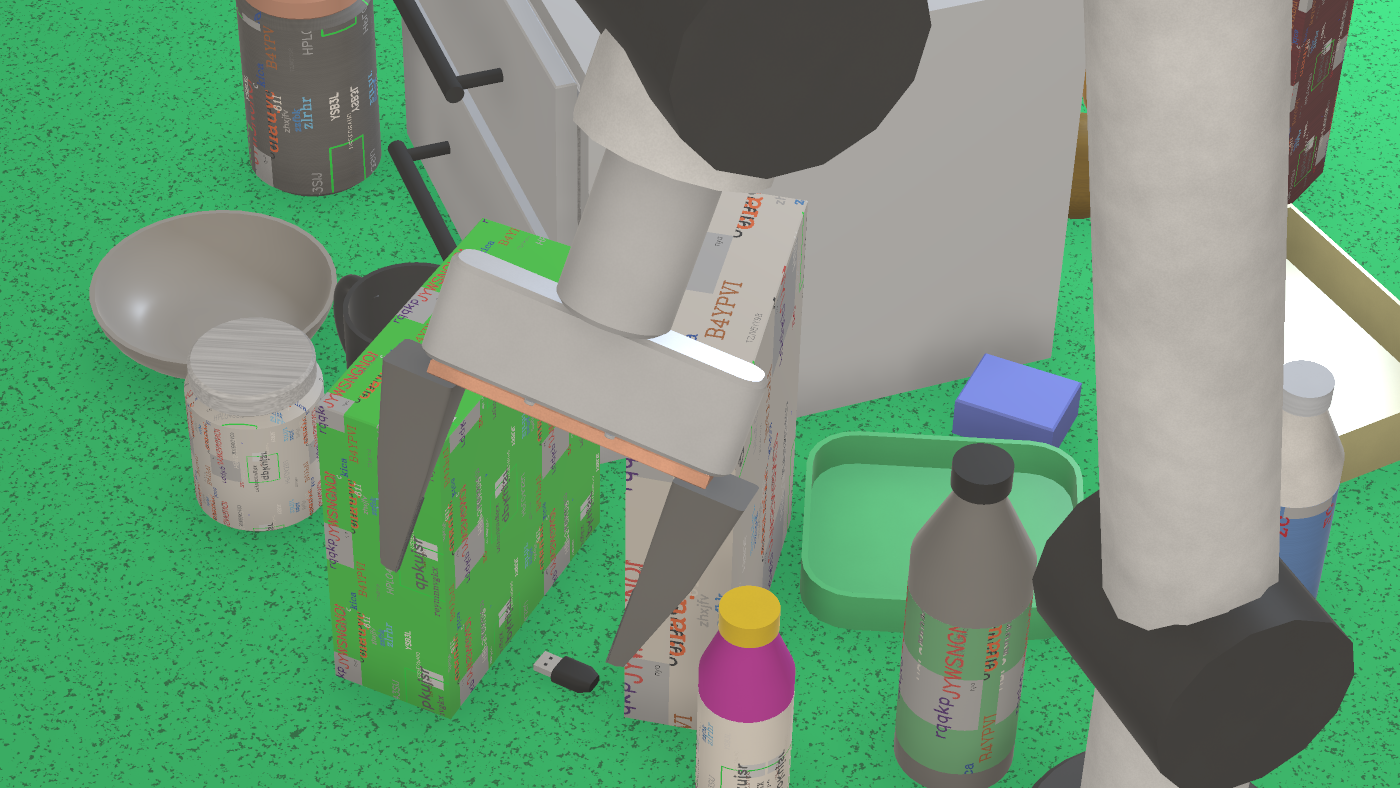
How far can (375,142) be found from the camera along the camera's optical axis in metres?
2.034

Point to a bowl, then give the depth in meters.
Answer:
(208, 282), 1.955 meters

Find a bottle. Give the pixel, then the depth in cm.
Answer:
(745, 696), 157.5 cm

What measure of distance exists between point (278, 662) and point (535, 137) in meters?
0.315

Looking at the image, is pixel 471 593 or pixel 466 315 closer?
pixel 466 315

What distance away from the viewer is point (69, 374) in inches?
74.76

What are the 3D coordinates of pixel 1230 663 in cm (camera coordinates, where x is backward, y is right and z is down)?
(-143.0, 23.5, 11.9)

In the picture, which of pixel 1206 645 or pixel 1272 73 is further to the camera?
pixel 1206 645

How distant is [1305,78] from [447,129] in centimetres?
52.3

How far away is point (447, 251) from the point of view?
187.3 cm

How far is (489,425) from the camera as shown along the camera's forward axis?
1.619 meters

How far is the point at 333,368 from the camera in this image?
1908 millimetres

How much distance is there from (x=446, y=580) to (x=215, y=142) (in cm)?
54.4

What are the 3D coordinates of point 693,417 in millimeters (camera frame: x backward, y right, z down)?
(-1237, -2, 9)

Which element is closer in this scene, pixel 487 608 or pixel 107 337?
pixel 487 608

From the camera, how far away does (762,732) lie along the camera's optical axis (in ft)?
5.221

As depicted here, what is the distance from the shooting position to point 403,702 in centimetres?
170.4

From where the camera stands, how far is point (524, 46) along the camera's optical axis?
173.3 cm

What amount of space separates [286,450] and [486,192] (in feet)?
0.725
